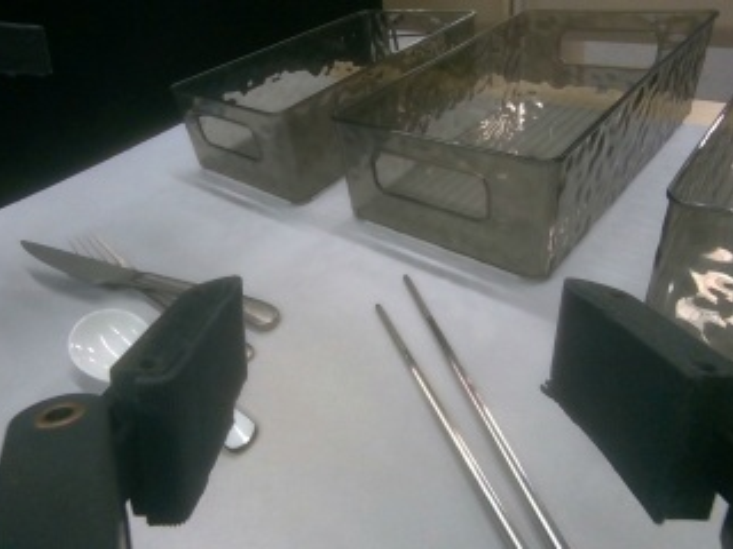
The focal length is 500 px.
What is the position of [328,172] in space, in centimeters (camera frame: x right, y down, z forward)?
(-3.1, -8.2, 39.9)

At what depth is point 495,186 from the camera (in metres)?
0.26

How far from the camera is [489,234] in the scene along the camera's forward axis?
284 mm

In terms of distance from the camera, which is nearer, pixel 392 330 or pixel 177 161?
pixel 392 330

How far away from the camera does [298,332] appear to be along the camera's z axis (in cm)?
28.2

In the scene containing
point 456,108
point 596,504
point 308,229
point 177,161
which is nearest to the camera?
point 596,504

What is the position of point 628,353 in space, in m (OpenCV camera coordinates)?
(0.039, 0.012, 0.074)

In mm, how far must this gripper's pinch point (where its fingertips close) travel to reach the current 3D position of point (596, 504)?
136

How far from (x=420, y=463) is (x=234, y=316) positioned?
0.15 metres

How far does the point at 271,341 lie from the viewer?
11.04 inches

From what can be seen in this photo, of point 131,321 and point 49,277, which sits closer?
point 131,321

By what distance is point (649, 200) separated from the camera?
0.33m

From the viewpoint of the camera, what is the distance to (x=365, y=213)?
356 millimetres

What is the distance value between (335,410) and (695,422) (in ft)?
0.62

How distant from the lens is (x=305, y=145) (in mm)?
370

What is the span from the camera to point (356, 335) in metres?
0.28

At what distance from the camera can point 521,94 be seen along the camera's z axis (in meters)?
0.48

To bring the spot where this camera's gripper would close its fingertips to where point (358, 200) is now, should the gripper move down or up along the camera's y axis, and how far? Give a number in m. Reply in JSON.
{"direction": "up", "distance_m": 0.059}

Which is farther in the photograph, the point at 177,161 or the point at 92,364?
the point at 177,161

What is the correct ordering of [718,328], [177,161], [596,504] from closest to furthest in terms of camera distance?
[596,504]
[718,328]
[177,161]

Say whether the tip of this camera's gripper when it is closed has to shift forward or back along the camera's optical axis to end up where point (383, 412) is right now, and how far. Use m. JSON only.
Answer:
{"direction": "forward", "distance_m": 0.120}

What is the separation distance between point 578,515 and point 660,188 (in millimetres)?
241

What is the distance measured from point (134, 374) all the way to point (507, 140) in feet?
1.32

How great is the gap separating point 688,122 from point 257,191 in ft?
1.15

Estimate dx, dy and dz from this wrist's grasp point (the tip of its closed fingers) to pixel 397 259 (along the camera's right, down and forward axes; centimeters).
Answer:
(1.4, -1.6, 20.8)

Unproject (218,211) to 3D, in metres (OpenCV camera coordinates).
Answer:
(-0.121, -0.052, 0.406)

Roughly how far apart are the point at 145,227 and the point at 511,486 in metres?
0.34
